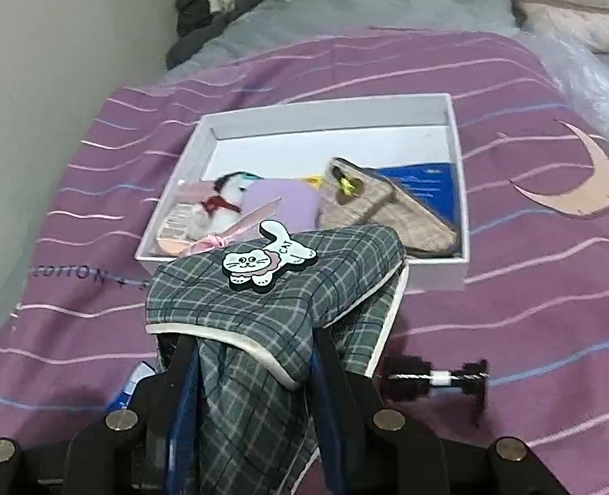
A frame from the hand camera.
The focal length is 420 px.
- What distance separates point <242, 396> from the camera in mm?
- 97 mm
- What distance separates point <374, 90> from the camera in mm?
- 411 mm
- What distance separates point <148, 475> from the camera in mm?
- 64 mm
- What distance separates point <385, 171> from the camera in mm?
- 368 mm
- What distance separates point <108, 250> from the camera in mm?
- 350 mm
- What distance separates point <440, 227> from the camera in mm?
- 275 mm
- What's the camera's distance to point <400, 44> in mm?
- 455 mm
